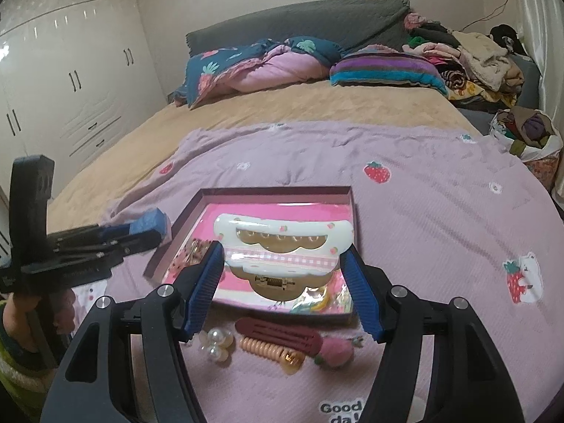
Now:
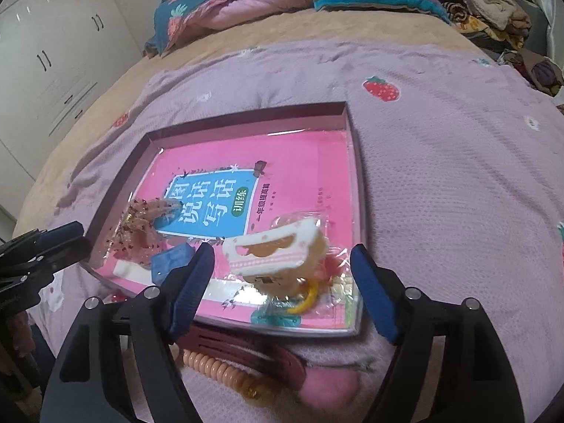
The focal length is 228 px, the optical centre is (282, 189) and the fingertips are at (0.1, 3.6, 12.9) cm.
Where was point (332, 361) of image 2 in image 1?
[336, 340]
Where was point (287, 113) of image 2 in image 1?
[310, 191]
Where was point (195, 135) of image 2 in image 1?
[241, 197]
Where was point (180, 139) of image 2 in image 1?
[228, 198]
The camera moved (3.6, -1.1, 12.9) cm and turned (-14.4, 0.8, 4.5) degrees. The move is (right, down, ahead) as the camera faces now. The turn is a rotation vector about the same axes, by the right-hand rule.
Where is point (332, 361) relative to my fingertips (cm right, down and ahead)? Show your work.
Match in image 1: (336, 340)
Lens distortion: noticeable, but triangulation still works here
Without the rotation = (336, 340) rotated by (14.4, -0.8, -4.5) degrees = (335, 264)
Parallax in y = 264 - 361 = -97 px
Pixels from centre = 264 - 189 = 75 px
Depth = (focal length * move down - pixels from centre * move ahead) / parallax = (228 * (-1.1) - 75 * 12.9) / (-97) = (-250.8 - 967.5) / (-97) = -1218.3 / (-97) = 12.6 cm
Right of the camera ~ 3.6 cm
Down from the camera ~ 12.3 cm
From the fingertips = (right, down, depth) - fingertips = (3.6, 12.3, 12.6) - (0.1, 3.6, 12.9) = (3.5, 8.7, -0.3) cm
Between the fingers? no
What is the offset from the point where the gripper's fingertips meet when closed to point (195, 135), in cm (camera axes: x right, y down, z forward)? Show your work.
Match in image 1: (241, 197)
Lens distortion: too large to triangulate
Depth by eye ~ 30.2 cm
Right of the camera ~ -12.4 cm
Down from the camera ~ -7.8 cm
From the fingertips = (right, down, depth) - fingertips = (-12.4, -7.8, 30.2) - (0.1, 3.6, 12.9) = (-12.5, -11.4, 17.3) cm
Between the fingers? no
